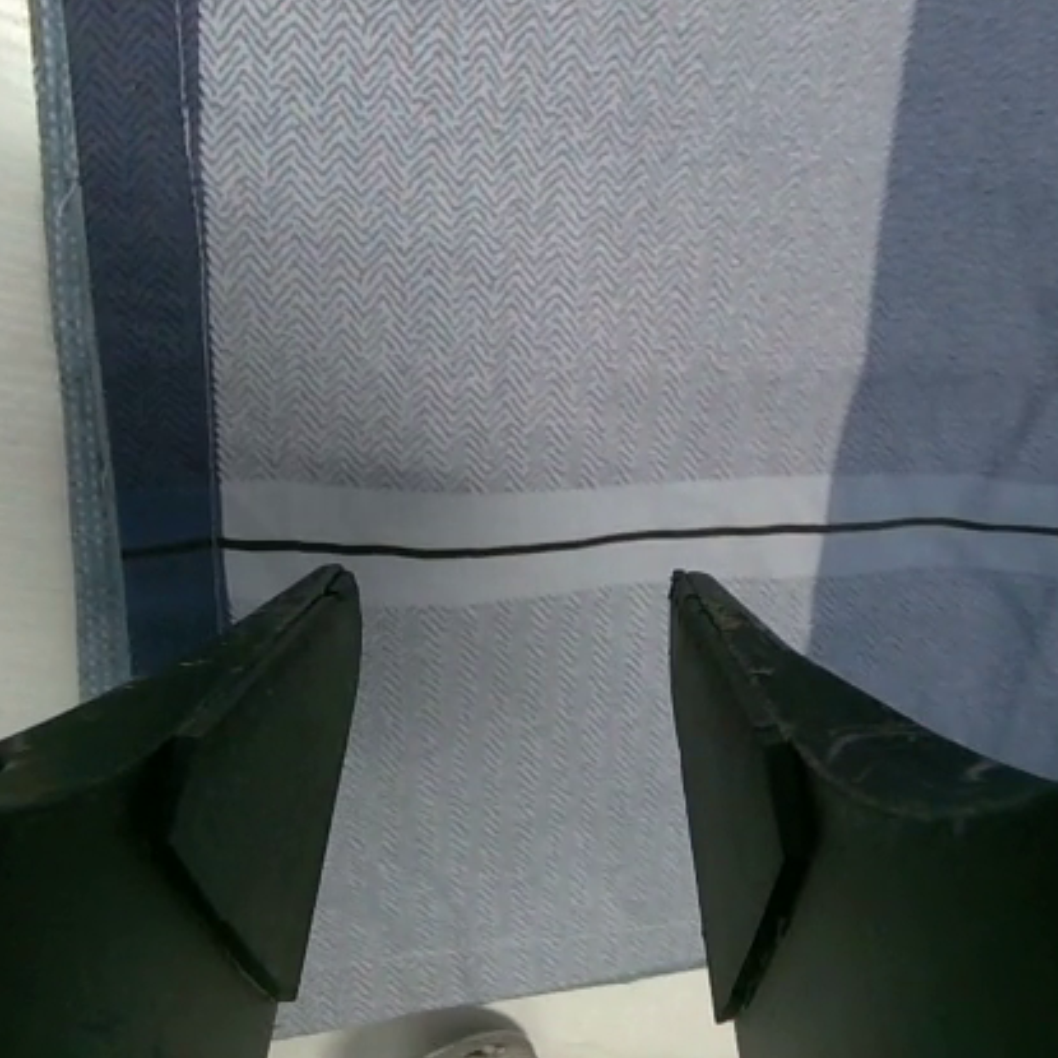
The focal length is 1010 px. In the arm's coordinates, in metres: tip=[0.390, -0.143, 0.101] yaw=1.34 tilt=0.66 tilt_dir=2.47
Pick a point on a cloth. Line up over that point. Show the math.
Cloth: pixel (862, 240)
Going straight down, the gripper lands at: (409, 450)
Error right in the image ≈ 0.110 m
Error up in the image ≈ 0.044 m
Image right, in the arm's axes = (cos(yaw), sin(yaw)) = (cos(1.34), sin(1.34)) = (0.229, 0.973)
Image up, in the arm's axes = (-sin(yaw), cos(yaw)) = (-0.973, 0.229)
Move = error right × image right + error up × image up = 0.110 × (0.229, 0.973) + 0.044 × (-0.973, 0.229) = (-0.018, 0.117) m
Goal = tip + move = (0.390, -0.143) + (-0.018, 0.117) = (0.372, -0.026) m
Distance to move = √((-0.018)² + 0.117²) = 0.118 m
Lined up before the move (within 0.02 m)? 0.118 ≥ 0.02, so no
